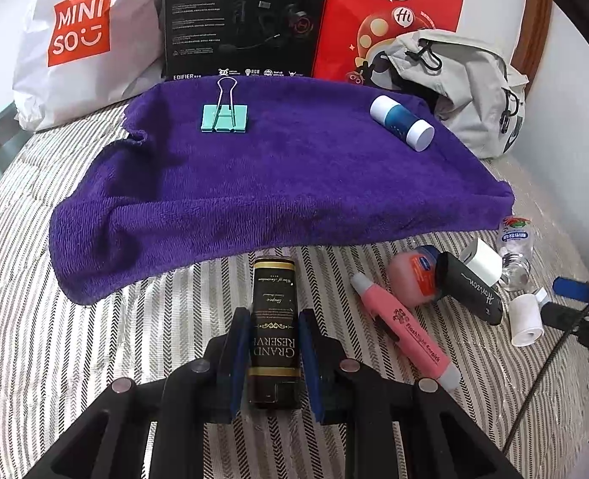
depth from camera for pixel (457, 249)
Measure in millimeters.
181 mm
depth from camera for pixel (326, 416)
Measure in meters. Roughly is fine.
0.06 m
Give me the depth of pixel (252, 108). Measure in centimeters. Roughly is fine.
25 cm
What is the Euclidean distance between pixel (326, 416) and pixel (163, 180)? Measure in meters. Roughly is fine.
0.17 m
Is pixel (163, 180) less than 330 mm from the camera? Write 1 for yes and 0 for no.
1
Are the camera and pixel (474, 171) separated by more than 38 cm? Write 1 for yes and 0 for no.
0
